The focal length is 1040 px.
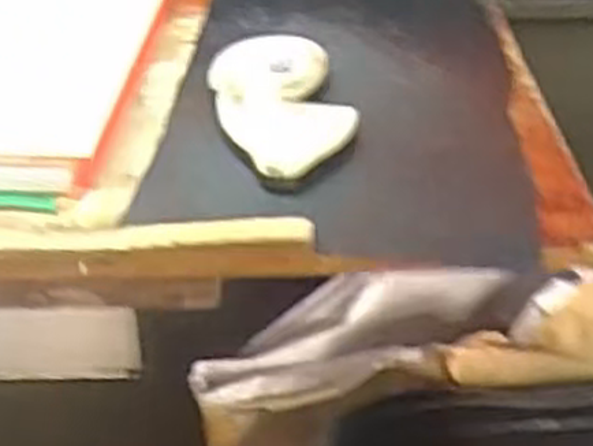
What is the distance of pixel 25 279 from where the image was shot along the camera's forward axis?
0.72m

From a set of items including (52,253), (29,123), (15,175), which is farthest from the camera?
(29,123)

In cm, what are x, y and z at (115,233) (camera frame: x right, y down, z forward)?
(-12.5, 0.6, 72.5)

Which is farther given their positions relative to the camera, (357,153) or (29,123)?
(29,123)

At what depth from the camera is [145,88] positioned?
0.96 m

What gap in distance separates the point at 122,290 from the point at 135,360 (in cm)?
74.2

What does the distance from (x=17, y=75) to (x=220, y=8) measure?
0.29m

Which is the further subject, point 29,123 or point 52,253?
point 29,123

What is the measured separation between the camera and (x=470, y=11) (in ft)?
3.40

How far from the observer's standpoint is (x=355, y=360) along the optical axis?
1168mm

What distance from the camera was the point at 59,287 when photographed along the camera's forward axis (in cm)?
72.9

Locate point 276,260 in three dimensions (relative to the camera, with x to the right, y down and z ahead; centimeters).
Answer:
(-1.4, 2.5, 71.3)

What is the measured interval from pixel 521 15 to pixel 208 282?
0.59 m

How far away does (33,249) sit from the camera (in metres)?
0.71

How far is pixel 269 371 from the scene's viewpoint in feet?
3.92

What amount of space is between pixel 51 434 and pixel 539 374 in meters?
0.83

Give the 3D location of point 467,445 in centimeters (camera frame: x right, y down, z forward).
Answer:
(16.4, 21.1, 103.4)

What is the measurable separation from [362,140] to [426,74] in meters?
0.14

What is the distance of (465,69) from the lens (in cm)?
93.6

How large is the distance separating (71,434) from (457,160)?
3.395 ft

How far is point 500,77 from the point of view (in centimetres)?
91.9

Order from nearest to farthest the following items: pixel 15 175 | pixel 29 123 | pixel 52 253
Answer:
pixel 52 253
pixel 15 175
pixel 29 123
